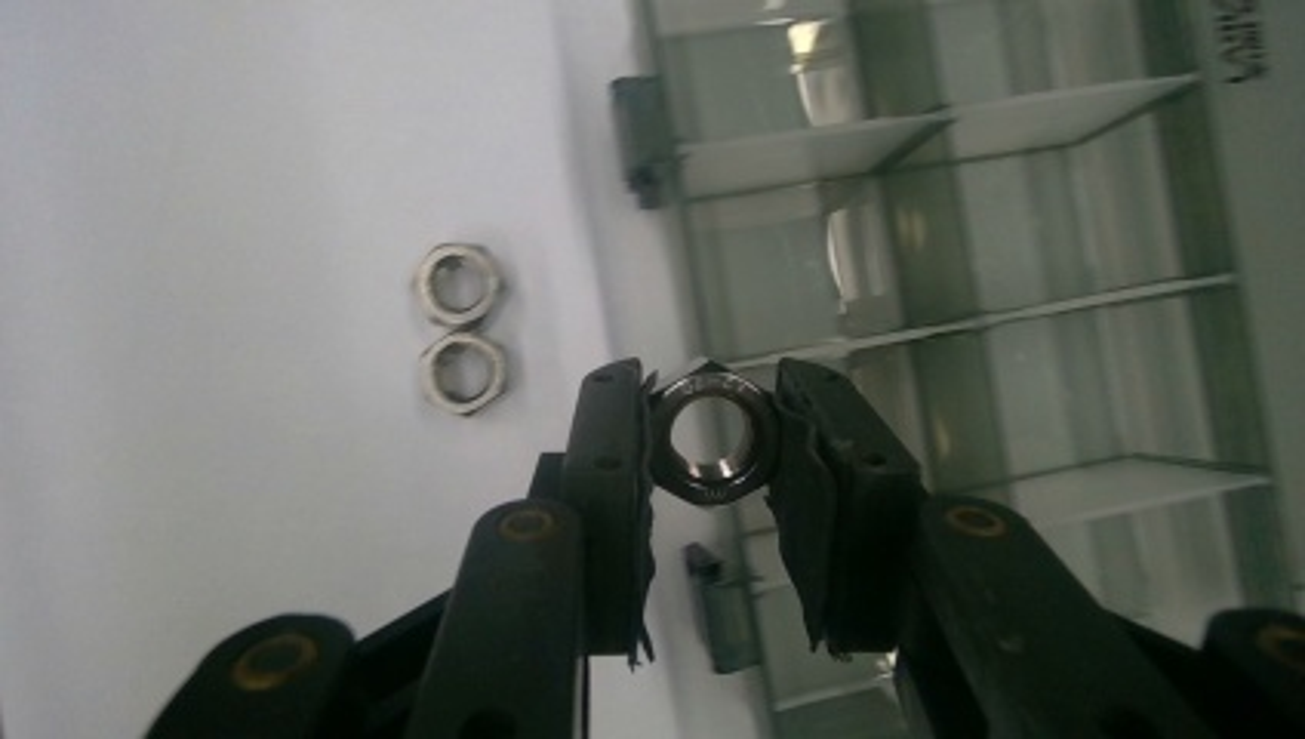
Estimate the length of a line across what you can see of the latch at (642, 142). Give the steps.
Actual span ≈ 1.3 cm
Endpoints: (620, 145), (672, 138)
Span in pixels = sqrt((672 - 620)^2 + (145 - 138)^2) = 52 px
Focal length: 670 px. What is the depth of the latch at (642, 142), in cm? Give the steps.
Distance = focal length * actual span / span in pixels = 670 * 1.3 / 52 = 16.8 cm
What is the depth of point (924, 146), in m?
0.185
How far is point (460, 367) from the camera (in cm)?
18.4
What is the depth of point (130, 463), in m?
0.175
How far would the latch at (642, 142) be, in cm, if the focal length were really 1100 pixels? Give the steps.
Distance = focal length * actual span / span in pixels = 1100 * 1.3 / 52 = 27.5 cm
